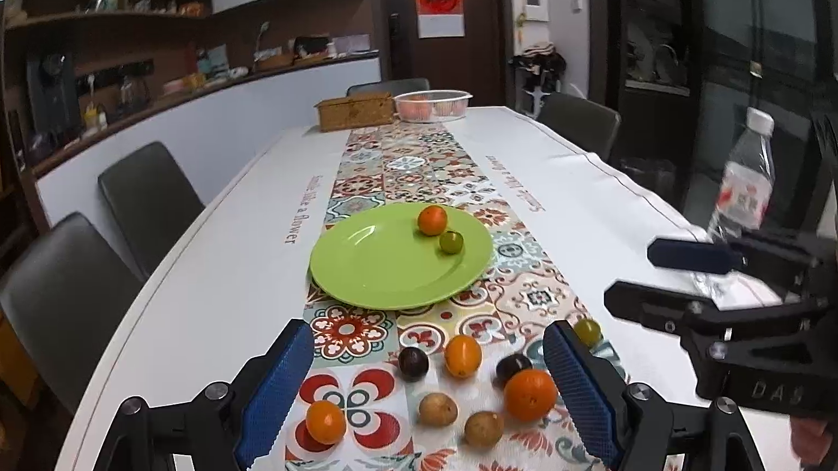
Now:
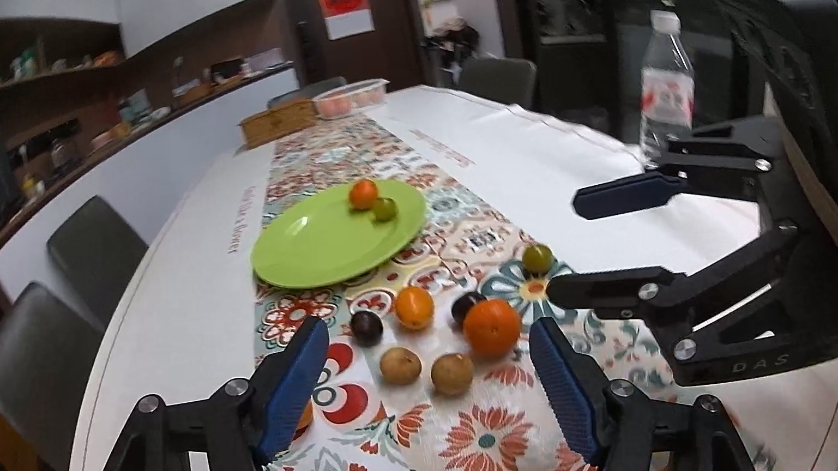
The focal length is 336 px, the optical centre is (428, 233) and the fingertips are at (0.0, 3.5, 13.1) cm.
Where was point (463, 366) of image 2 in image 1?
[495, 426]
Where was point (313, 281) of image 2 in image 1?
[368, 301]
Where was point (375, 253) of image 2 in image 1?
[435, 287]
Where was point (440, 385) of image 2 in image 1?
[470, 436]
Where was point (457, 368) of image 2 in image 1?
[490, 427]
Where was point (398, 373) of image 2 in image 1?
[435, 418]
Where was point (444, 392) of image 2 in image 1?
[471, 443]
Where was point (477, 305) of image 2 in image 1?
[523, 371]
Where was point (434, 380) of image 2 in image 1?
[466, 431]
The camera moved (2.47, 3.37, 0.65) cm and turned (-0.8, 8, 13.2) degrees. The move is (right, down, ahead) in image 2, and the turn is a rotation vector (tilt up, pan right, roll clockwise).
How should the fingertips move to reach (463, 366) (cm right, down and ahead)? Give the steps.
Same point in image 1: (495, 426)
Lens distortion: too large to triangulate
Estimated depth ~ 20.0 cm
Right of the camera ~ 2.2 cm
Down from the camera ~ 8.4 cm
From the fingertips = (right, down, depth) - fingertips = (2.2, 8.4, 20.0) - (0.0, 3.5, 13.1) = (2.2, 4.9, 6.9) cm
If I closed now, would that point be between the fingertips? no
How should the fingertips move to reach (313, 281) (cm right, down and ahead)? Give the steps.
Same point in image 1: (368, 301)
Lens distortion: small
With the camera's turn undone = (368, 301) rotated by (0.8, -8, -13.2) degrees = (336, 316)
Parallax in y = 316 - 281 = 35 px
Pixels from centre = 316 - 233 = 83 px
Depth = (focal length * move down - pixels from centre * move ahead) / parallax = (336 * 3.37 - 83 * 0.65) / 35 = (1132.32 - 53.95) / 35 = 1078.37 / 35 = 30.8 cm
Right of the camera ~ -11.1 cm
Down from the camera ~ 4.7 cm
From the fingertips = (right, down, depth) - fingertips = (-11.1, 4.7, 30.8) - (0.0, 3.5, 13.1) = (-11.1, 1.2, 17.7) cm
If I closed now, would that point be between the fingertips? no
